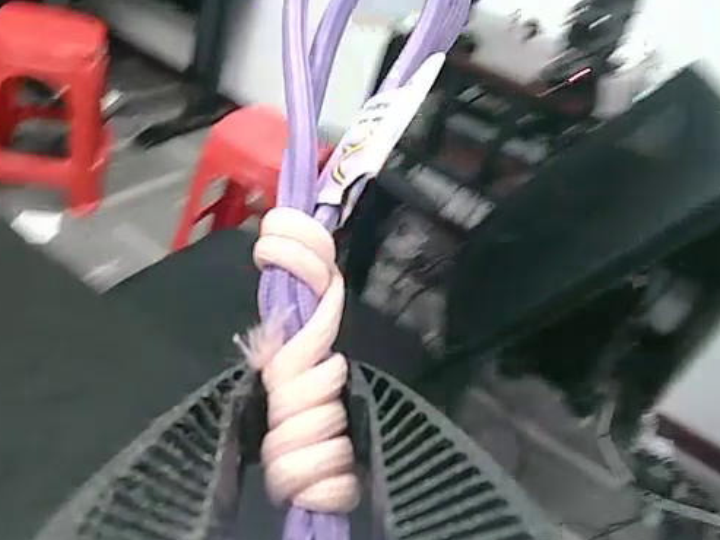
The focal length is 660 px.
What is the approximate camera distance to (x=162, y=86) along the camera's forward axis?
2.452 meters

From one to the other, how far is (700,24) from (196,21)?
5.241 ft

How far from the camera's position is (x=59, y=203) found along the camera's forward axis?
178.7 cm

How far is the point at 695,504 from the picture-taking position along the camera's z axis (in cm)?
164.6

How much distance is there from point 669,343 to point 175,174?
1495 millimetres

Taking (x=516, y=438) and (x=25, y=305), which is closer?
(x=25, y=305)

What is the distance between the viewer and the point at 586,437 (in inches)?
69.74

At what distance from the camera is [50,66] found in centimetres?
154.8

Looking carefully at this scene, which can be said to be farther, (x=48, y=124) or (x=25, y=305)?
(x=48, y=124)

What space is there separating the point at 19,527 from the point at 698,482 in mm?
1857

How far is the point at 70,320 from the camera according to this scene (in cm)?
47.1

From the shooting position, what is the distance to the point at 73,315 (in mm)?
476

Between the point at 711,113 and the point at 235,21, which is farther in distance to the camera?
the point at 235,21

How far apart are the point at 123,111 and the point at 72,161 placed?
599 mm

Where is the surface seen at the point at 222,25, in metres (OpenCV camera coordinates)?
(-0.498, -0.888, 2.377)

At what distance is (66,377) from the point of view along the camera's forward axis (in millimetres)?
434

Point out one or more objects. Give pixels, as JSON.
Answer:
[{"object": "pink knotted cord", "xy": [300, 302]}]

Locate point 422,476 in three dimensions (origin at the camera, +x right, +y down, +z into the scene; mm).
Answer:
(9, 30, 98)
